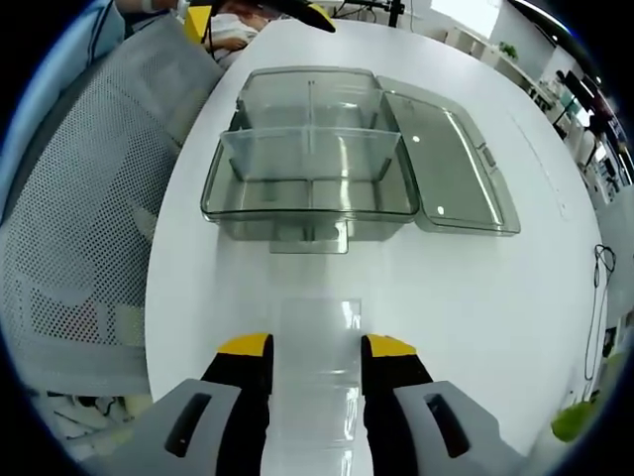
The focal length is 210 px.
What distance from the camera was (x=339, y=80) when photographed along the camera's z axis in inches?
6.14

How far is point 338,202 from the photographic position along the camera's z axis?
0.488 ft

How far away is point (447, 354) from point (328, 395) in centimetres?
8.9

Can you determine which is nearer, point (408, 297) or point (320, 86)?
point (408, 297)

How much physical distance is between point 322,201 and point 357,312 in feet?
0.263

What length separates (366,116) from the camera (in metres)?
0.168

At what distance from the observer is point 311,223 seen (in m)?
0.103

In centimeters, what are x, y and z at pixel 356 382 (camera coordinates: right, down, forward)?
(2.4, 8.9, 11.1)

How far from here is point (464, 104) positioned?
0.217m

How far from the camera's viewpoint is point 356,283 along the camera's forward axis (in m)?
0.132

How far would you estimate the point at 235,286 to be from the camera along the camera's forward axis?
130mm

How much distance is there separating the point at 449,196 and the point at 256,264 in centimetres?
14.3

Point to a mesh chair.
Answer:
(88,248)

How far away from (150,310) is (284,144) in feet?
0.527

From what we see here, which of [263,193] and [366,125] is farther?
[366,125]

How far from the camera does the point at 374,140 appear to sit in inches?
4.47

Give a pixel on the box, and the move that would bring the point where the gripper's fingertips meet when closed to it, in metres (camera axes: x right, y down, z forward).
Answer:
[306,184], offset (-0.012, -0.105, 0.028)

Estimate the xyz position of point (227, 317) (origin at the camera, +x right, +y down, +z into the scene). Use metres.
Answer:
(-0.059, 0.050, 0.122)

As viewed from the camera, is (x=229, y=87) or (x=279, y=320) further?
(x=229, y=87)
